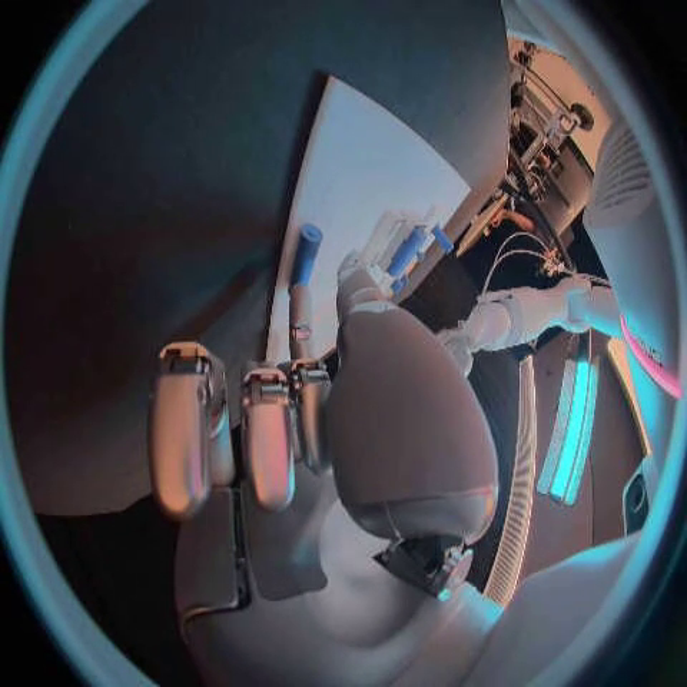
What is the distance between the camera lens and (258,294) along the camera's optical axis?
14.5cm

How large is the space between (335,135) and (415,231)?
0.143 metres

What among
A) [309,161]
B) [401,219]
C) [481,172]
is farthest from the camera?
[481,172]

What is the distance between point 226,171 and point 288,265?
0.076m

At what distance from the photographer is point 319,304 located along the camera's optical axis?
0.219 metres

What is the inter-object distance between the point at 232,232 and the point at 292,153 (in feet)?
0.155

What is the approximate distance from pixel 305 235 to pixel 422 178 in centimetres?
14.1

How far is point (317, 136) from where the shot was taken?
0.079 metres

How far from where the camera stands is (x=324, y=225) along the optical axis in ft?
0.430

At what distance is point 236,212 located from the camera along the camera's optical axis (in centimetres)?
8.5

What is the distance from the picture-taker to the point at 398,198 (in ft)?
0.534

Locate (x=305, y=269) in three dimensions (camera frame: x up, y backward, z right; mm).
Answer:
(42, -136, -24)

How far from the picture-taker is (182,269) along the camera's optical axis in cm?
8.2

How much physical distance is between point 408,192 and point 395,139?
2.69 inches

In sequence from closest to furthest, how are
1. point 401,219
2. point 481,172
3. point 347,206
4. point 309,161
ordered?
point 309,161 → point 347,206 → point 401,219 → point 481,172

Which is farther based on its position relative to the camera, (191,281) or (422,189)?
(422,189)

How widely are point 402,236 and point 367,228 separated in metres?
0.054

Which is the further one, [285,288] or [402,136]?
[285,288]

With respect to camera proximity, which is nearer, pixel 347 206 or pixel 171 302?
pixel 171 302

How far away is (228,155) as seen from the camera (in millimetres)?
60

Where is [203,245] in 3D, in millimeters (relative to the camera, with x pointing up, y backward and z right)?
(41, -83, -72)

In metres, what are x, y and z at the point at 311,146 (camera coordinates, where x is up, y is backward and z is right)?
(0.083, -0.082, -0.015)

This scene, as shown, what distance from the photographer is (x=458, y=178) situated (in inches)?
8.37
